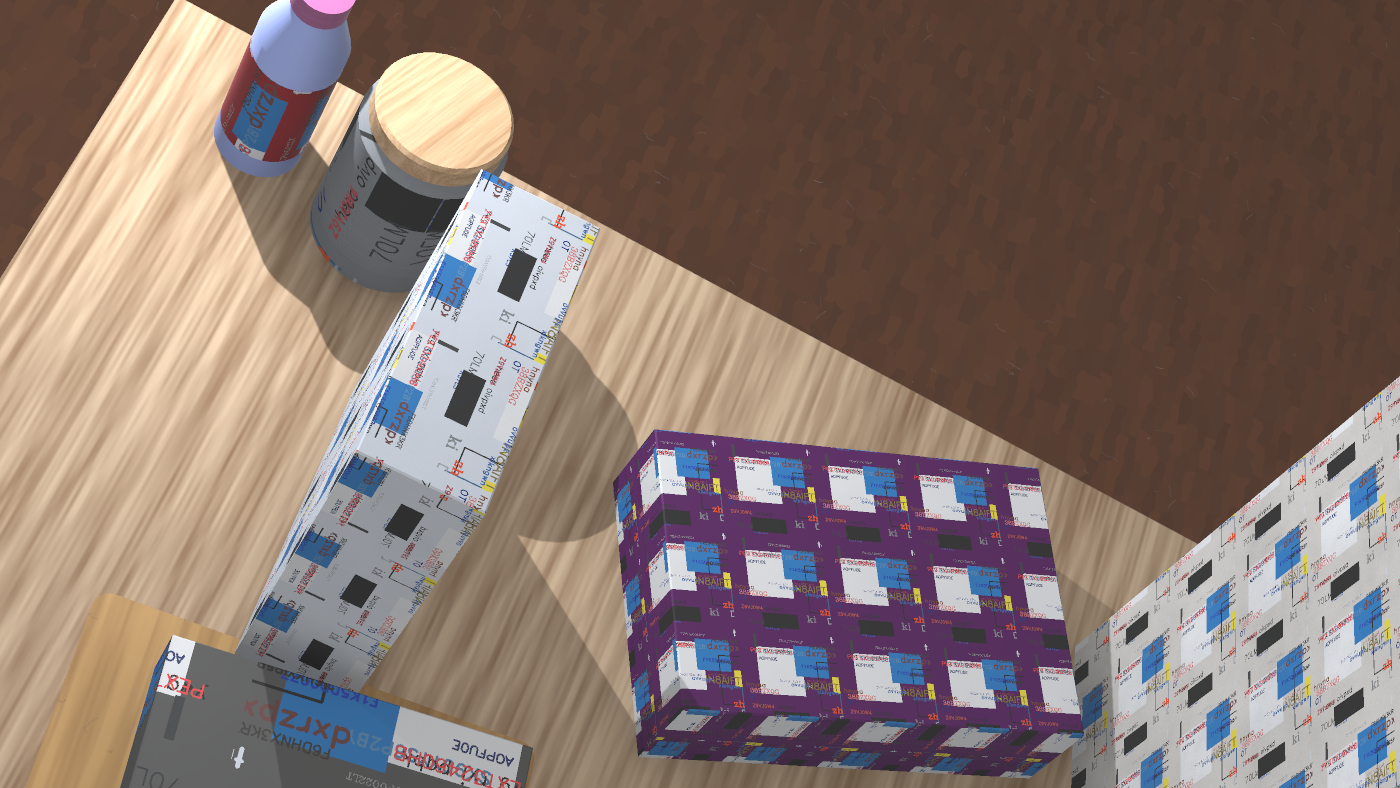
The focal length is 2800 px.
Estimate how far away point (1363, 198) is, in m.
2.887
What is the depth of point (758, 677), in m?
1.357
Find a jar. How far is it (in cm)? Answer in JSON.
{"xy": [408, 168], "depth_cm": 136.5}
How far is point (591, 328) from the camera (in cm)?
149.6
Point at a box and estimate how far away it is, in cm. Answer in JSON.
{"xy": [422, 437], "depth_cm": 117.3}
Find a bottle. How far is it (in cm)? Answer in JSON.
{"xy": [283, 84], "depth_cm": 139.5}
